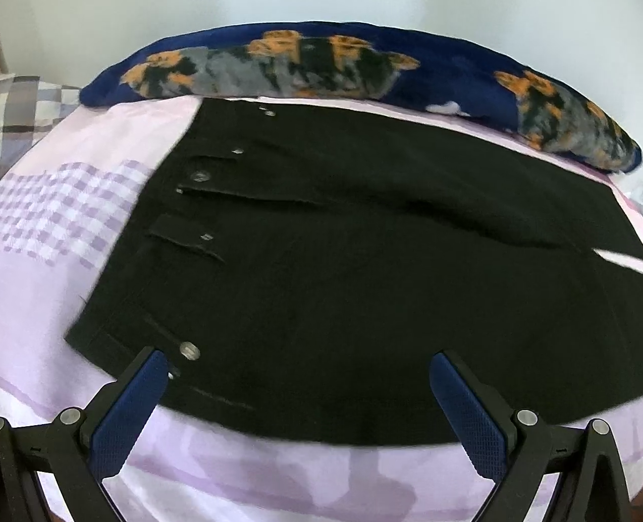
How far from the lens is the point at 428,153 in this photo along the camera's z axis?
345 millimetres

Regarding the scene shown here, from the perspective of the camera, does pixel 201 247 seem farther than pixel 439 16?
No

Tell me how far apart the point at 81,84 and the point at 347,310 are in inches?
31.93

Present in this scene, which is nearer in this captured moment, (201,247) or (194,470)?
(194,470)

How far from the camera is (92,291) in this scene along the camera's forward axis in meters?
0.21

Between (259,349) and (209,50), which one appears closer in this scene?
(259,349)

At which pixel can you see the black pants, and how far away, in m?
[347, 271], 0.238 m

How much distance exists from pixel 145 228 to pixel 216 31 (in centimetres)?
33.4

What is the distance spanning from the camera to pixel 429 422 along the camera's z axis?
0.19 m

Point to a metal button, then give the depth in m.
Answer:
(189, 350), 0.192 m

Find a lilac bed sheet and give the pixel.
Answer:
(19, 321)

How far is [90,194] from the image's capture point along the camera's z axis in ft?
0.93

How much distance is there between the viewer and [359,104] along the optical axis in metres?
0.41

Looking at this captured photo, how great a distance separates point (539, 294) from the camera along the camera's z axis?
254mm

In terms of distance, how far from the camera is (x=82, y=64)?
45.4cm

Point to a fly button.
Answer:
(198,176)

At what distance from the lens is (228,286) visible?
0.22 m

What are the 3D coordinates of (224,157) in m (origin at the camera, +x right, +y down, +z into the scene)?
(-0.096, -0.105, 0.289)

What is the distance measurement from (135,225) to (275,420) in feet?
0.68

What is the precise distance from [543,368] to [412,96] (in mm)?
380

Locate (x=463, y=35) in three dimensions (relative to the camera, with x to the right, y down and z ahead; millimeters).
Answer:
(261, -394, 397)
